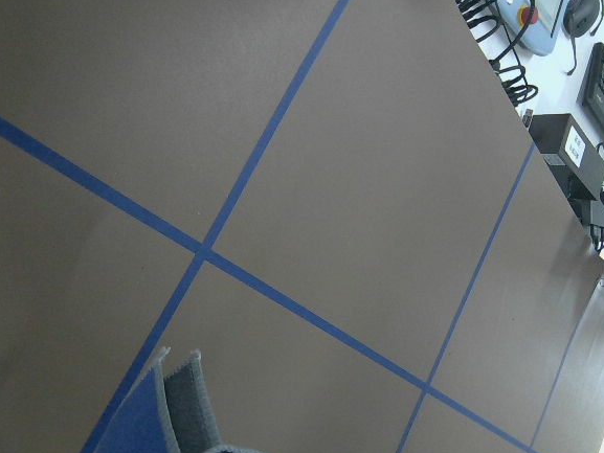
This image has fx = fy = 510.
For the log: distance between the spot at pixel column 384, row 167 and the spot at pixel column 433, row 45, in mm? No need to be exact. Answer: 157 mm
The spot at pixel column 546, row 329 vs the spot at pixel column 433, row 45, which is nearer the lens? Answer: the spot at pixel column 433, row 45
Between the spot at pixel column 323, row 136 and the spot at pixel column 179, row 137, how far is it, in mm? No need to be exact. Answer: 146 mm
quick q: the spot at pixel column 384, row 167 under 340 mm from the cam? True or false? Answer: false
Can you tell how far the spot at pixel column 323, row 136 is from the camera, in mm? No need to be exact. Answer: 500 mm
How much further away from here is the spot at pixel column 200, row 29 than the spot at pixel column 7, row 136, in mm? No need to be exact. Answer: 66 mm
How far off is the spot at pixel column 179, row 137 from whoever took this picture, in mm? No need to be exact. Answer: 416 mm
